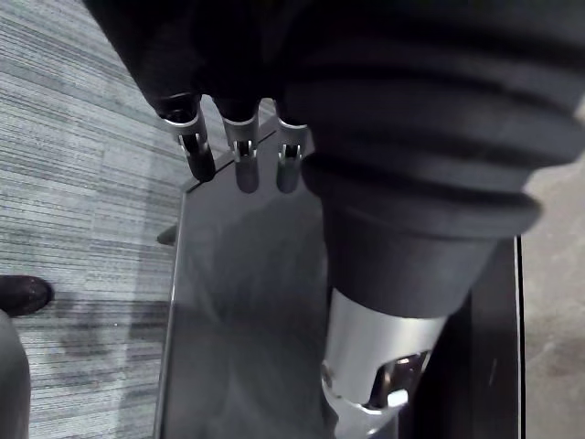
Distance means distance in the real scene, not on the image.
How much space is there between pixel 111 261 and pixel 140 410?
31.6cm

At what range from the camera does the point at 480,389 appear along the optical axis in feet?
0.341

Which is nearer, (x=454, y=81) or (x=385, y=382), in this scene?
(x=454, y=81)

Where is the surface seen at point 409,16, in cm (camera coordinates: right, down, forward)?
(1.8, -3.4, 4.4)

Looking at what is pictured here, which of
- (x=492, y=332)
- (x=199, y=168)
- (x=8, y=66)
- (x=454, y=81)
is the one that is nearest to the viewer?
(x=454, y=81)

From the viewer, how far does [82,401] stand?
514mm

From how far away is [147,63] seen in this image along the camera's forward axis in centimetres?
7.3

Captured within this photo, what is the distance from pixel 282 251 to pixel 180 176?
0.506 meters

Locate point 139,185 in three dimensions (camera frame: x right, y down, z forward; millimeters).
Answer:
(-342, -90, 589)

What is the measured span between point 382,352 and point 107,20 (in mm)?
101

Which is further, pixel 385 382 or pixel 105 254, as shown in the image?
pixel 105 254

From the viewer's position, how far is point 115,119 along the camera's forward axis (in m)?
0.571

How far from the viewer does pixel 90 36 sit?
557 millimetres

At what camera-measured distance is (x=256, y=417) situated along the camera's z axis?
8.78 inches

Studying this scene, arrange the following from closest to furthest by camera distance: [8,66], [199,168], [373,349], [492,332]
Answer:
1. [373,349]
2. [492,332]
3. [199,168]
4. [8,66]

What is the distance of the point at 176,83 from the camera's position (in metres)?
0.080

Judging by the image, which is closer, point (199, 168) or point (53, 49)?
point (199, 168)

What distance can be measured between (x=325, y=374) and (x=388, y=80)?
83mm

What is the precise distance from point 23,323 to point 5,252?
4.93 inches

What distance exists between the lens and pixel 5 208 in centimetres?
46.5

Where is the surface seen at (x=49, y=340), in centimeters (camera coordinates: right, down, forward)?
(-45.0, 20.4, 49.1)

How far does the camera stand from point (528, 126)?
0.160 ft

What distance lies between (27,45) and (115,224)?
36.4 cm
